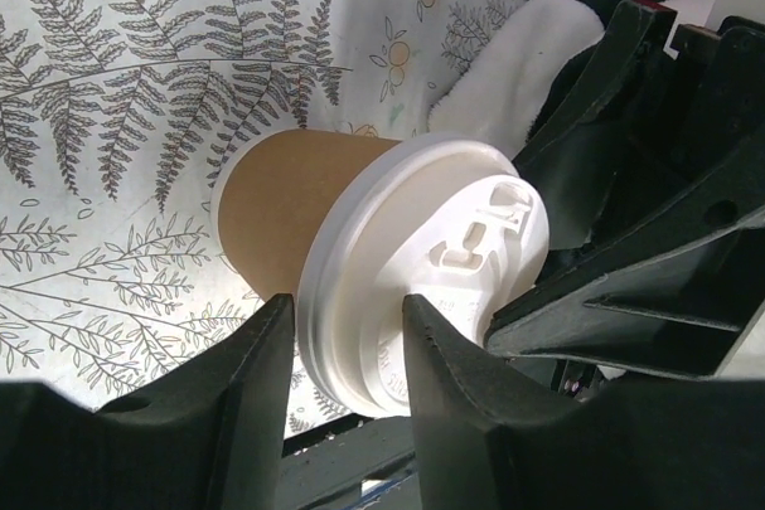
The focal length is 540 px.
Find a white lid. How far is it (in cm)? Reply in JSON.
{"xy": [435, 227], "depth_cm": 13.8}
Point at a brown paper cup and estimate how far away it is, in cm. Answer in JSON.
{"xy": [294, 173], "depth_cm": 17.1}
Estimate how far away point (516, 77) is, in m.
0.274
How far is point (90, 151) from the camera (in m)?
0.175
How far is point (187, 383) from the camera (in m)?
0.083
